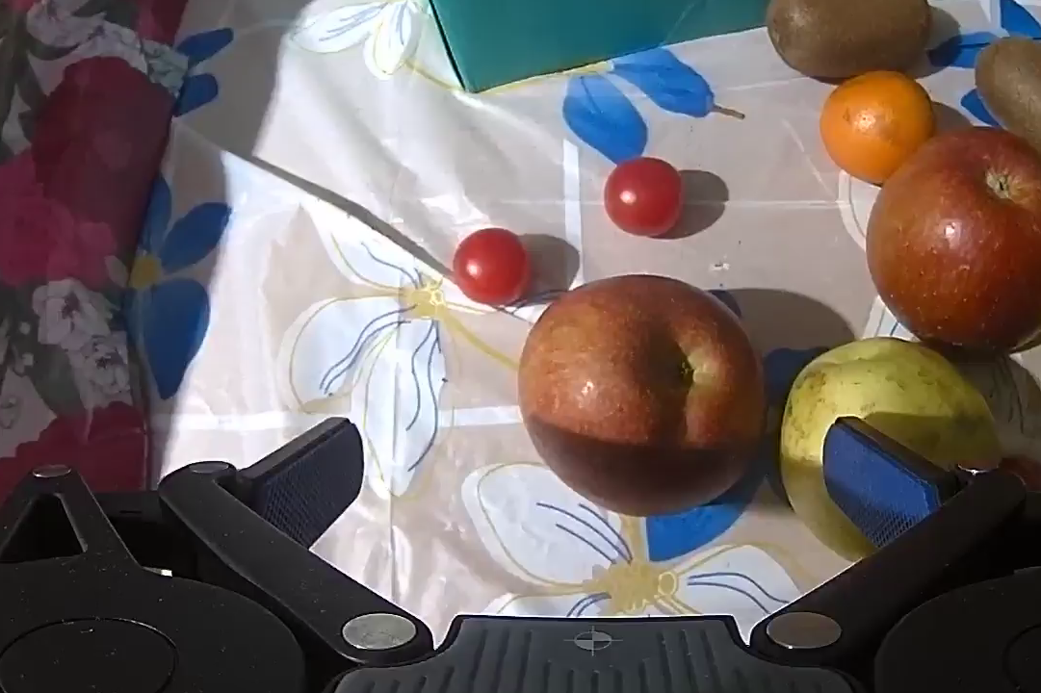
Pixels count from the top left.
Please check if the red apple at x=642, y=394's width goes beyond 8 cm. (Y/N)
N
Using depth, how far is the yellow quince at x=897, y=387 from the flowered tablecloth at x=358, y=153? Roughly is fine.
It's about 22 cm.
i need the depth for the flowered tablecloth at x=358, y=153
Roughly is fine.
It's roughly 28 cm from the lens.
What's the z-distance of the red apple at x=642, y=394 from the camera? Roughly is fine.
17 cm, roughly.
